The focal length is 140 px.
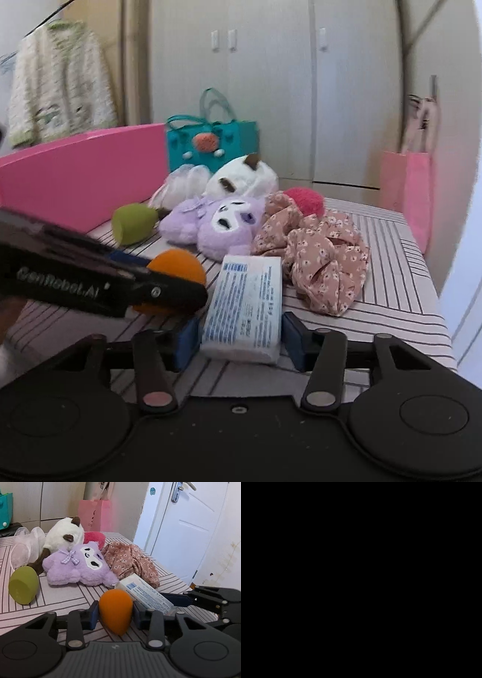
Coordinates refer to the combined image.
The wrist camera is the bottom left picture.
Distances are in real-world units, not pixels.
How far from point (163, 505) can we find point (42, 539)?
59.5 cm

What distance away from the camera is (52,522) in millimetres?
906

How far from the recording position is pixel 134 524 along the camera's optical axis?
0.606m

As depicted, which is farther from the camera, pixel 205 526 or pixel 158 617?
pixel 205 526

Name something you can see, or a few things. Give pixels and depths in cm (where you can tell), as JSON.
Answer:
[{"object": "green sponge", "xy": [23, 585], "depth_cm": 12.7}, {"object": "purple plush", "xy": [79, 569], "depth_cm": 18.7}, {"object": "floral cloth", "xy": [131, 561], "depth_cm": 21.2}, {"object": "white plush", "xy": [65, 538], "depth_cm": 20.7}, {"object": "mesh ball", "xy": [23, 546]}, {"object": "pack", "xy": [145, 594], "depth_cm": 17.8}]

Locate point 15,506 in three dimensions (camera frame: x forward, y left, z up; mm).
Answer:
(620, 712, 490)

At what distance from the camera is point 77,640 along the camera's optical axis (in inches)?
2.47

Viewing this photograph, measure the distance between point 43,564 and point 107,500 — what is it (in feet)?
2.209

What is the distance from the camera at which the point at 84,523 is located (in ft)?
2.708

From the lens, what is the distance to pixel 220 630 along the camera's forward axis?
108 millimetres

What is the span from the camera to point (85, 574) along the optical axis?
0.188 meters

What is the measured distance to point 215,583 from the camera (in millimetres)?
1176

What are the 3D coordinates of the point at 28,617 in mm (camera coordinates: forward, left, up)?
(130, 107, -45)

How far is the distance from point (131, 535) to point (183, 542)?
44.3 centimetres

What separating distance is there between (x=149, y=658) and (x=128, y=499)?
693 millimetres

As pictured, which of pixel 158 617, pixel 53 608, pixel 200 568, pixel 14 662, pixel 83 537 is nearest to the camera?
pixel 14 662

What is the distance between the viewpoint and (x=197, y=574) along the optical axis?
4.369 feet

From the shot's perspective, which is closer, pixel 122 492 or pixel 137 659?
pixel 137 659
